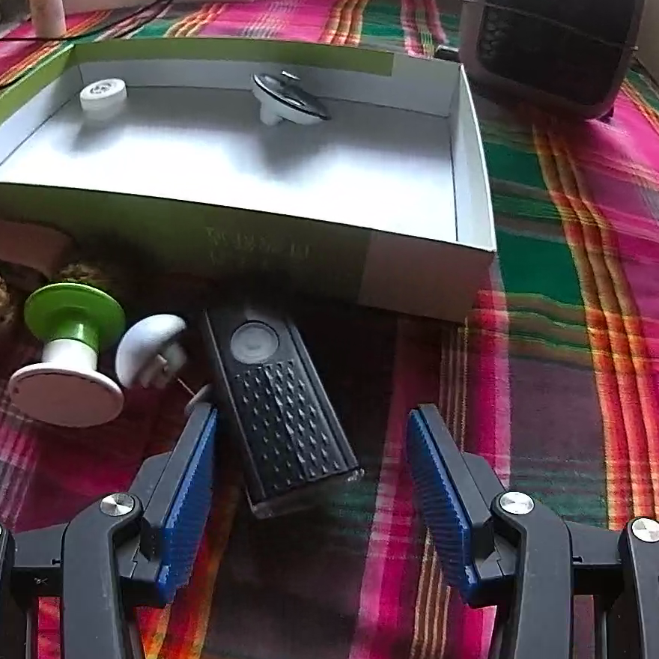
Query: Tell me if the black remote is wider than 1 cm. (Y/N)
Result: Y
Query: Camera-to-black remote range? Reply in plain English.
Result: Seen from the camera, the black remote lies at a depth of 10.9 cm.
